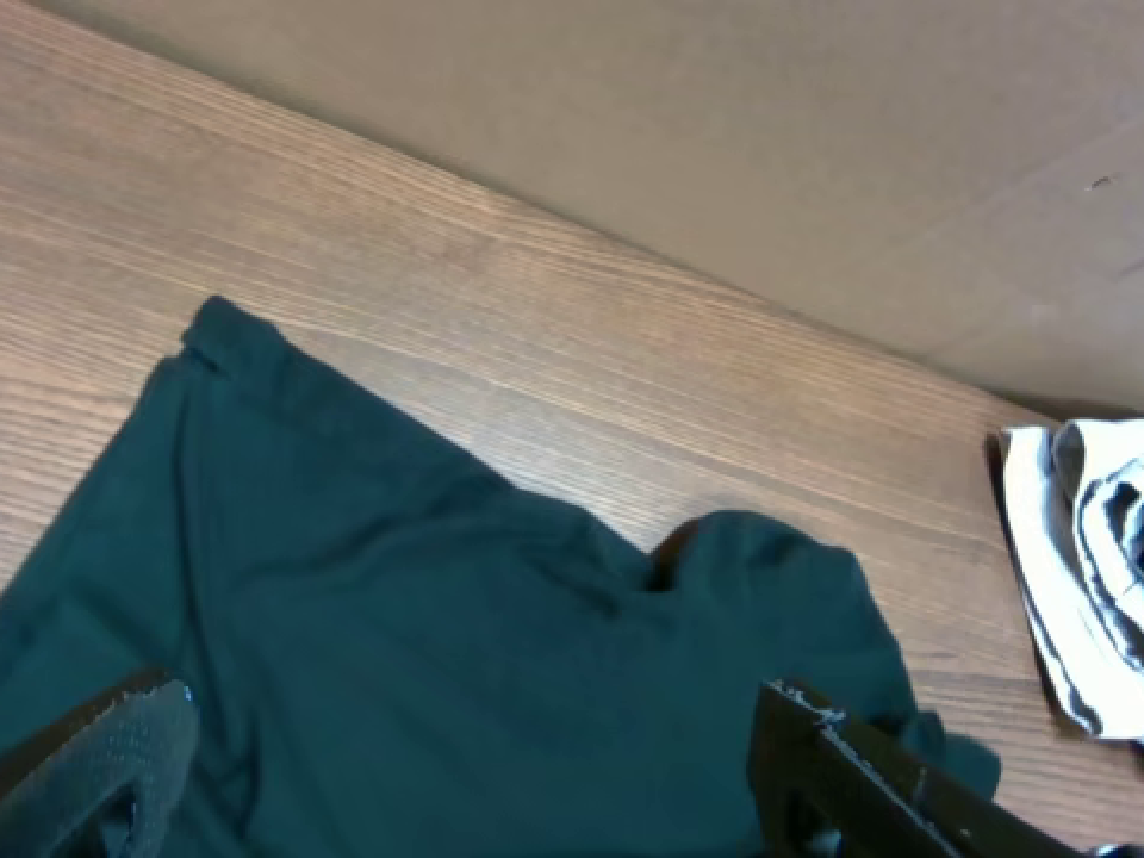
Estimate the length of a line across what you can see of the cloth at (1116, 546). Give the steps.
Physical span ≈ 23.9 cm
Opposite edges: (1116, 425), (1116, 737)
Span in pixels = 737 - 425 = 312 px
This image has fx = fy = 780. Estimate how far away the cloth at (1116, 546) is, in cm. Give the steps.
Depth = focal length × physical span / span in pixels = 780 × 23.9 / 312 = 59.8 cm
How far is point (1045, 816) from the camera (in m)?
0.54
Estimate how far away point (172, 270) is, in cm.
48.5
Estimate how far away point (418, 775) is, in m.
0.42
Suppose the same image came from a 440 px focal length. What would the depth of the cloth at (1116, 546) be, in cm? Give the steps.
Depth = focal length × physical span / span in pixels = 440 × 23.9 / 312 = 33.7 cm
